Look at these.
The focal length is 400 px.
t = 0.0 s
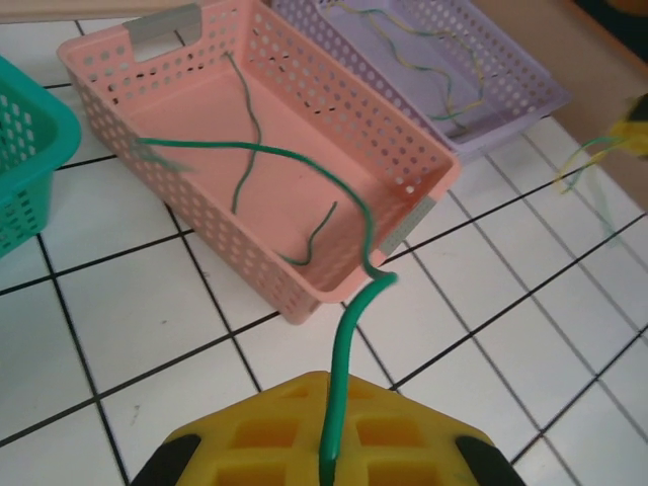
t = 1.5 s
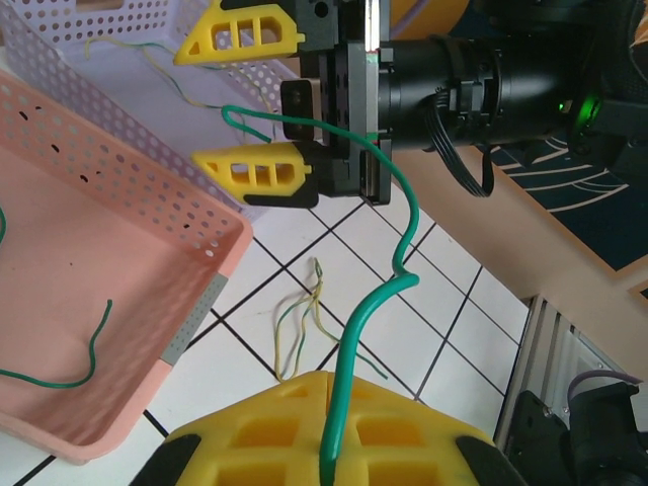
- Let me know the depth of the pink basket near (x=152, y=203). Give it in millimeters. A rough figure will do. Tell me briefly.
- 364 mm, roughly.
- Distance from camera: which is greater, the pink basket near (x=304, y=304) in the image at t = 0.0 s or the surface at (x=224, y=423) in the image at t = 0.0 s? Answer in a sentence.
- My answer is the pink basket near (x=304, y=304) in the image at t = 0.0 s.
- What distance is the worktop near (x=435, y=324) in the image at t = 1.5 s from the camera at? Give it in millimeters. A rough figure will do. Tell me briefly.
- Roughly 510 mm from the viewpoint.
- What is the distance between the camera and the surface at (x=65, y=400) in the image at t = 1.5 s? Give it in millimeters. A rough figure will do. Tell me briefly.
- About 281 mm from the camera.
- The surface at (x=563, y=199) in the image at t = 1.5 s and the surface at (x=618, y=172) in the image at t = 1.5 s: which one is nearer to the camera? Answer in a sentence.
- The surface at (x=618, y=172) in the image at t = 1.5 s is closer.
